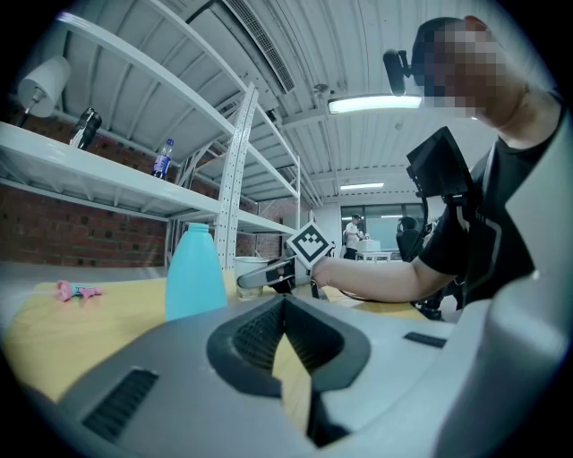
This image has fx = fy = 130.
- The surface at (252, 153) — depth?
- 0.752 m
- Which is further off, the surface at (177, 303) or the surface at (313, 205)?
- the surface at (313, 205)
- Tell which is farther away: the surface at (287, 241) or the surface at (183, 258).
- the surface at (287, 241)
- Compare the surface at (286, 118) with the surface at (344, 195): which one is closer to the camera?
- the surface at (286, 118)
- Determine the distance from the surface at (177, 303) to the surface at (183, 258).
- 0.053 m
